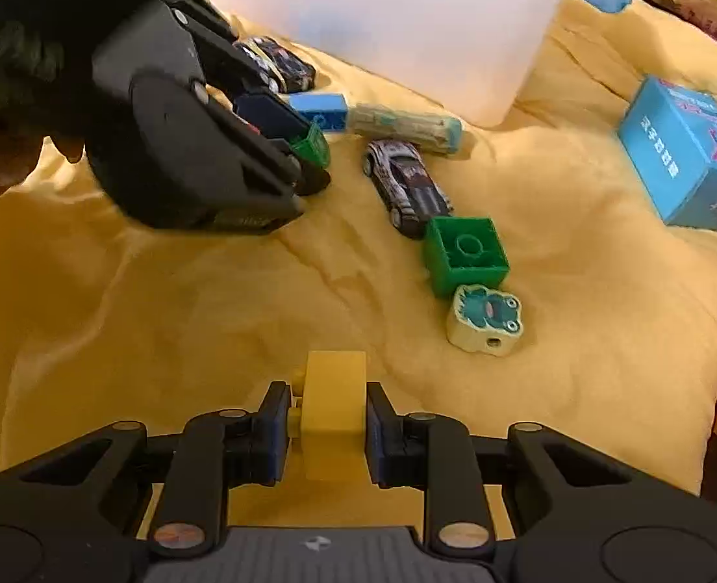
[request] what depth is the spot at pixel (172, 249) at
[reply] The spot at pixel (172, 249) sits about 20.3 centimetres away.
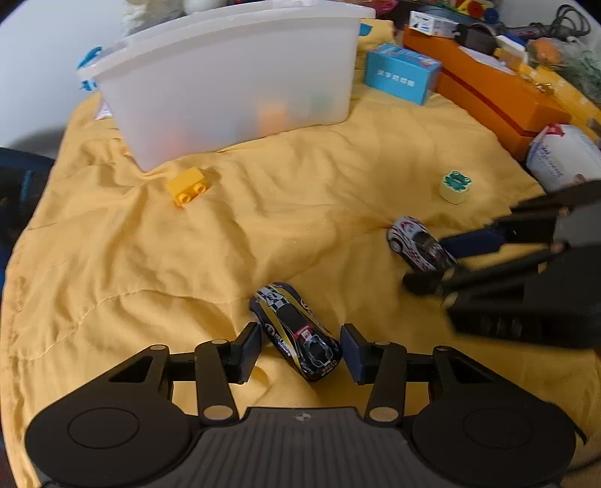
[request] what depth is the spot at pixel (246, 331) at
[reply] The spot at pixel (246, 331) sits about 13.0 centimetres away.
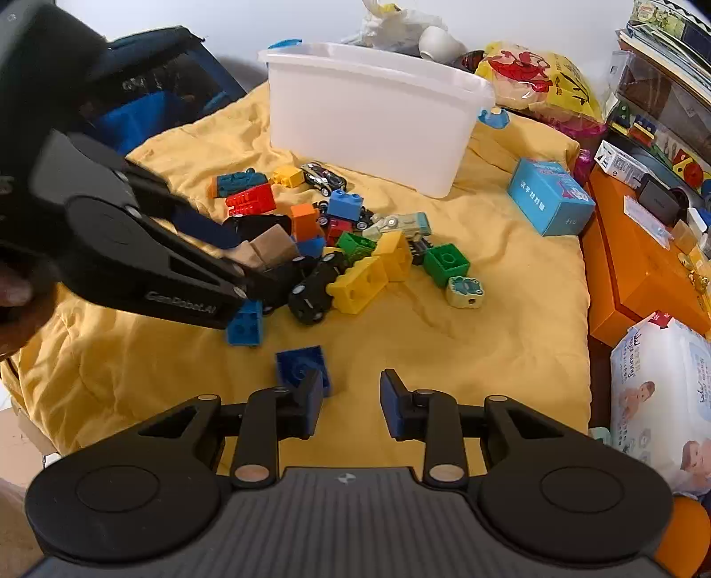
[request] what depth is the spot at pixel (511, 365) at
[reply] The spot at pixel (511, 365) sits about 24.2 centimetres away.
